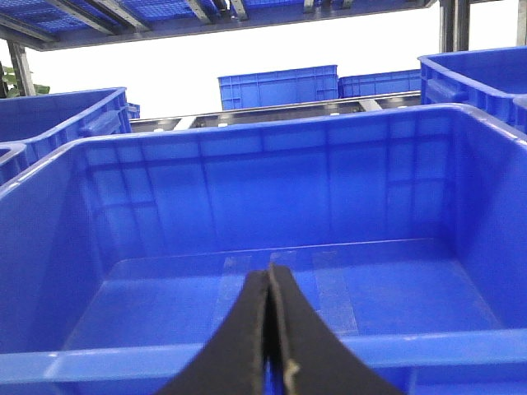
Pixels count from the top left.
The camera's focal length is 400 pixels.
<question>Is the blue box at (392, 210) positioned to the left or right of the gripper in this frame?</question>
<answer>Right.</answer>
<question>What is the distance between the camera and the blue box at (392, 210)? [centimetres] Round it. Don't use digits.</question>
<answer>Forty-seven centimetres.</answer>
